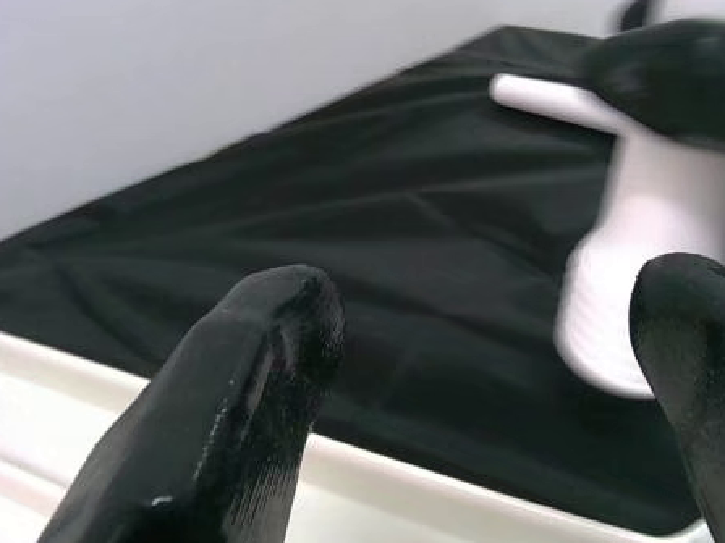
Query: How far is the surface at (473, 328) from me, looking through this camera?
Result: 31.2cm
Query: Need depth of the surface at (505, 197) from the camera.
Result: 41.0cm
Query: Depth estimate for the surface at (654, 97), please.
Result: 13.3cm
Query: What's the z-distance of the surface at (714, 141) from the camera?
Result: 13.1cm
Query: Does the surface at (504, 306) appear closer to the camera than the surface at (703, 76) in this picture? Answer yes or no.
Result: no
